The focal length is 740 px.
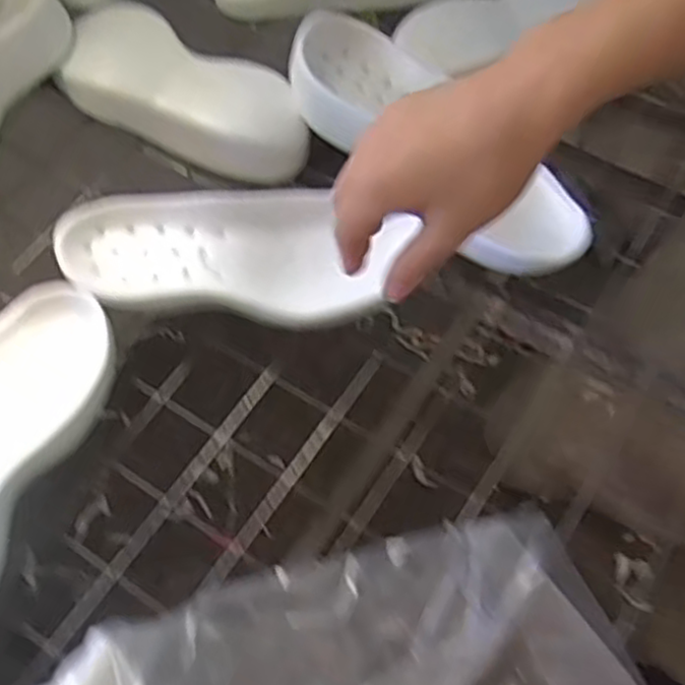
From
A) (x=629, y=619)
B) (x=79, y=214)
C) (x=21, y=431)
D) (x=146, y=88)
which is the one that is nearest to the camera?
(x=21, y=431)

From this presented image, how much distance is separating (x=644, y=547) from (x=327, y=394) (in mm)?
860

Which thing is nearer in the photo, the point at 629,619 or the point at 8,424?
the point at 8,424

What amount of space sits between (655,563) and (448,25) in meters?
0.954

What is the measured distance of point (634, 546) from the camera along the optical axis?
1258 mm

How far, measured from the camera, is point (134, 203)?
652mm

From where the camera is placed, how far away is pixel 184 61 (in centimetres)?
72.4

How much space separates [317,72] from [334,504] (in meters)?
0.795

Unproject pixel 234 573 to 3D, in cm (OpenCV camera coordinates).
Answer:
(-7.7, 16.5, 50.8)

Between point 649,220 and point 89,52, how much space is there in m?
1.075

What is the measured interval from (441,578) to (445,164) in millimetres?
314

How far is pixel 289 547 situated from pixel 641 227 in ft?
2.912

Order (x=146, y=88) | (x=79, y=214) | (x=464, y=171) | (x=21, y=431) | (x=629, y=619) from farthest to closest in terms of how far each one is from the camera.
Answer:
1. (x=629, y=619)
2. (x=146, y=88)
3. (x=79, y=214)
4. (x=21, y=431)
5. (x=464, y=171)

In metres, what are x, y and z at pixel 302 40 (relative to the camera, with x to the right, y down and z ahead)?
(-0.037, -0.262, 0.683)

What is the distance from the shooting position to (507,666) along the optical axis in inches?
19.29

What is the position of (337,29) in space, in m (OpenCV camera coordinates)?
(-0.006, -0.272, 0.689)

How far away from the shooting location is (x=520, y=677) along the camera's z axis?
487 millimetres

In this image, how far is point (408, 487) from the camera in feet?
4.420

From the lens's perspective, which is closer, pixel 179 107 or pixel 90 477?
pixel 179 107

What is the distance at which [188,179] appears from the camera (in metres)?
0.719

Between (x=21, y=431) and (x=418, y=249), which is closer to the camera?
(x=418, y=249)

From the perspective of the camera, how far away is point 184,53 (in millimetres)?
731

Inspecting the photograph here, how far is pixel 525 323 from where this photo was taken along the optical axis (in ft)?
2.063
